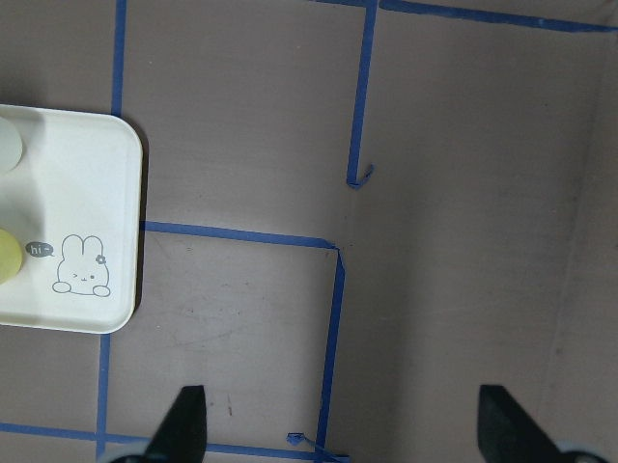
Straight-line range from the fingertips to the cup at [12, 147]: 42 centimetres.
